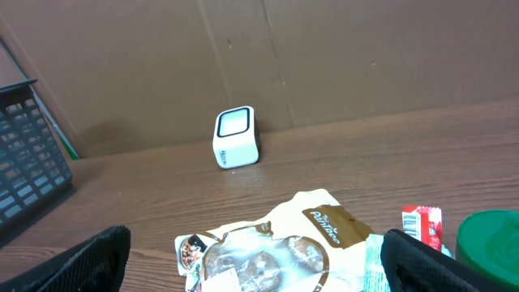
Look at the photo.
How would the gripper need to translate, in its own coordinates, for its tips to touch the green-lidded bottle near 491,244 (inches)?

Move the gripper 6.0 inches right, 2.3 inches down and 2.2 inches forward.

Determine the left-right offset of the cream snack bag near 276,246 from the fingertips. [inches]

0.8 inches right or so.

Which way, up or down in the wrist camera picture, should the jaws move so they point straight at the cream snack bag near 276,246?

It has to go down to point at the cream snack bag near 276,246.

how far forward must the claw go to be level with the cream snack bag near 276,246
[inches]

6.1 inches.

